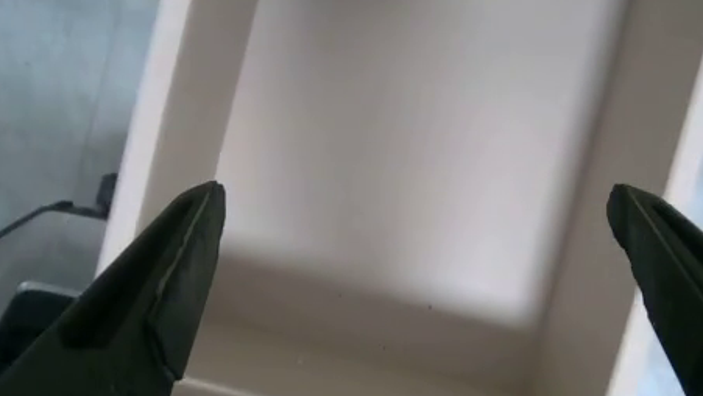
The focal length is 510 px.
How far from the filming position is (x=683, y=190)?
312 mm

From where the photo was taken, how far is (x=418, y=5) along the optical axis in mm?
460

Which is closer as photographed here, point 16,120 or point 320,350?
point 320,350

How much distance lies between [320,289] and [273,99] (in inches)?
7.03

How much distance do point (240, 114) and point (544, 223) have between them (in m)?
0.296

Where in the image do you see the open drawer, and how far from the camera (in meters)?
(399, 164), 0.465 meters

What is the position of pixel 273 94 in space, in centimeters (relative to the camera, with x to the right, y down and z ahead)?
(-6.9, -9.2, 46.3)

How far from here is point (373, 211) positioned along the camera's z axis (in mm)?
469

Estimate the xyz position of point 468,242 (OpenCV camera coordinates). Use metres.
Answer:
(0.110, 0.042, 0.470)

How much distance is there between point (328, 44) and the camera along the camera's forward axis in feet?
1.511

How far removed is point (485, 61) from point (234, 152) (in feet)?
0.792

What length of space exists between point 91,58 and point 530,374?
770 millimetres

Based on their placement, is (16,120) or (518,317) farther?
(16,120)

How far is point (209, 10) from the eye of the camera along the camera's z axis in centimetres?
36.5

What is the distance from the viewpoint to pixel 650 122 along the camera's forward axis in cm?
35.4

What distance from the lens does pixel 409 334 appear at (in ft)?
1.562

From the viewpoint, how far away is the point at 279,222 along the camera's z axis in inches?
18.63

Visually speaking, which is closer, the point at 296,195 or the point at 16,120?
the point at 296,195
